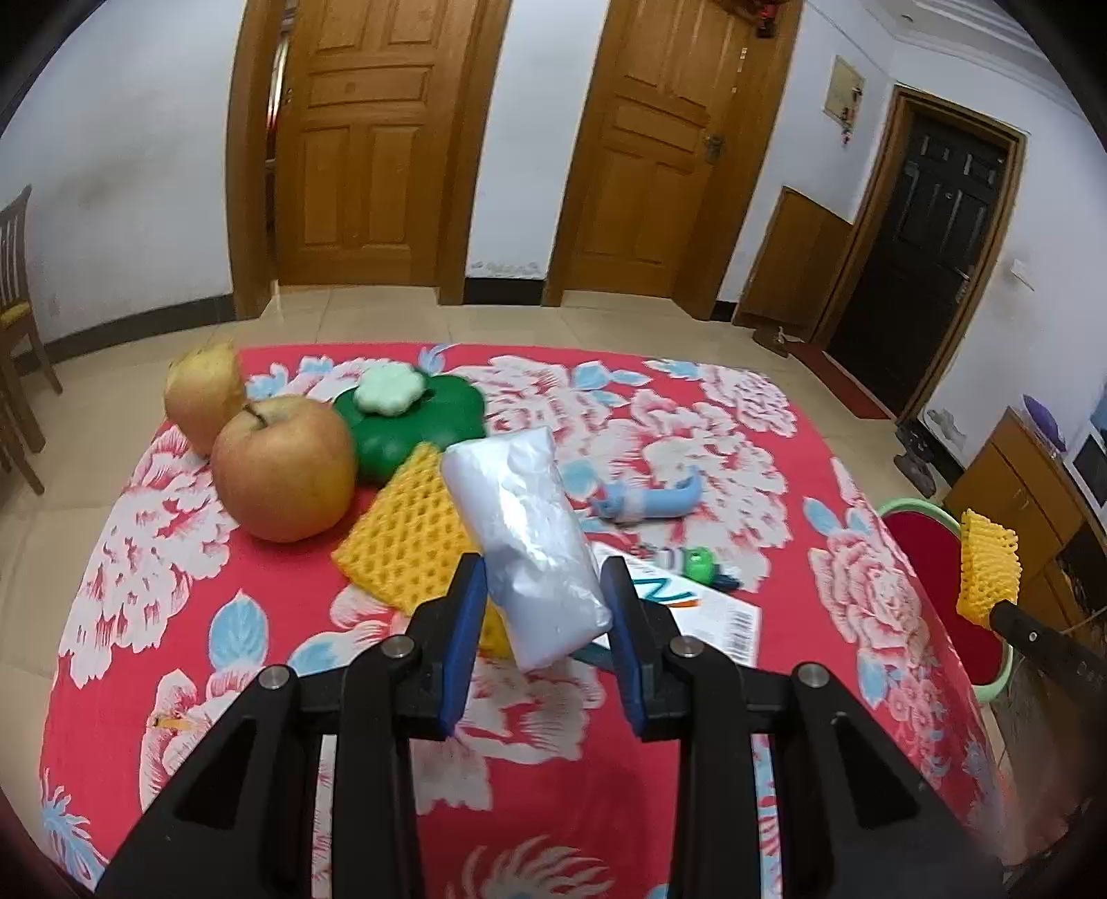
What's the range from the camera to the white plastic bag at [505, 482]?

Estimated at 12.2 centimeters.

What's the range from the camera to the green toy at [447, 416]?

Estimated at 22.9 centimeters.

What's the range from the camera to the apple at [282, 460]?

Estimated at 14.7 centimeters.

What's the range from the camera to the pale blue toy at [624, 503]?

Estimated at 21.5 centimeters.

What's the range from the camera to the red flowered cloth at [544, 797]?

Estimated at 11.9 centimeters.

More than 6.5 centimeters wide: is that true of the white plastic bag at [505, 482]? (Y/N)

N

